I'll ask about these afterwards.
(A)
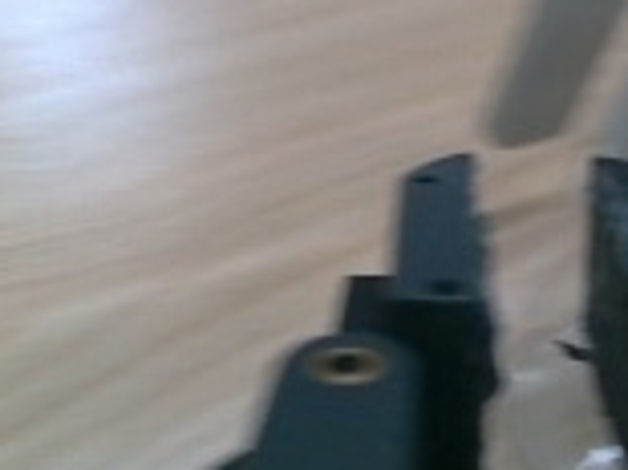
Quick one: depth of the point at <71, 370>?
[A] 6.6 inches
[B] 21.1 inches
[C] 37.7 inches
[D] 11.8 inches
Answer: [A]
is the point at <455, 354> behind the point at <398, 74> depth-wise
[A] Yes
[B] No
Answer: [B]
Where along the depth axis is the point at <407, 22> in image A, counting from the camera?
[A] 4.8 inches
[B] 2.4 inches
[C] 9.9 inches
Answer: [C]
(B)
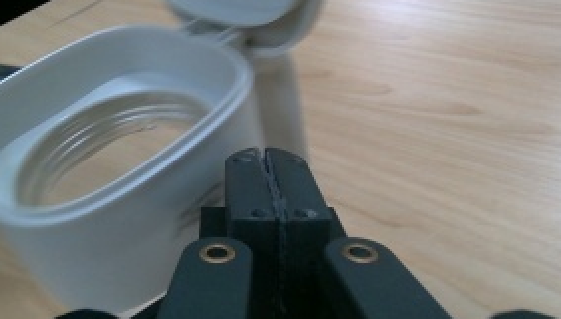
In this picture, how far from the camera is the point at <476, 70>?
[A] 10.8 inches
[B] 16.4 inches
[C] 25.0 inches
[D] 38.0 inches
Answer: [A]
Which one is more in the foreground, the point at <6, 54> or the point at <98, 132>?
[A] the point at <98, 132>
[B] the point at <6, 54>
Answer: [A]
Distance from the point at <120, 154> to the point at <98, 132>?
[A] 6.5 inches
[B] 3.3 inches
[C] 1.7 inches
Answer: [B]
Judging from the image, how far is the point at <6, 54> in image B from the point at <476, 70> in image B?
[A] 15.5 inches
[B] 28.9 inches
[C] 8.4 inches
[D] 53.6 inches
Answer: [A]
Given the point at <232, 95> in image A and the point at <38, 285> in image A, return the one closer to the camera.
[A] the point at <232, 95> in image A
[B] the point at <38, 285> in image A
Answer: [B]
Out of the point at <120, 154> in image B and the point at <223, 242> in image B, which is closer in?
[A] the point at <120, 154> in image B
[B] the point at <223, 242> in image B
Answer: [B]
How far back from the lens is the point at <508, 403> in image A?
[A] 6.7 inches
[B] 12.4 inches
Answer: [A]
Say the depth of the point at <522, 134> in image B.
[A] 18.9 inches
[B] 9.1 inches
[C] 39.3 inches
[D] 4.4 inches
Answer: [B]
